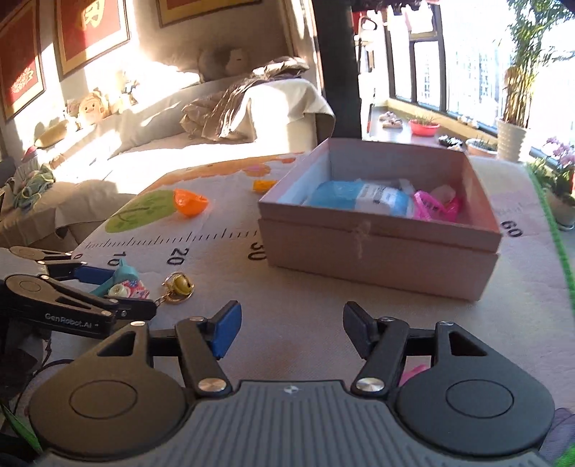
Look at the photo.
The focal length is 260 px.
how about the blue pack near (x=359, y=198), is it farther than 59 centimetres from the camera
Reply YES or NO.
NO
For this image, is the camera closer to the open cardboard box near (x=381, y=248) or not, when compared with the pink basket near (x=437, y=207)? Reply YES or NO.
YES
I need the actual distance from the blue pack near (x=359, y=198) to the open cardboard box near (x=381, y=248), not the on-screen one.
7.5 centimetres
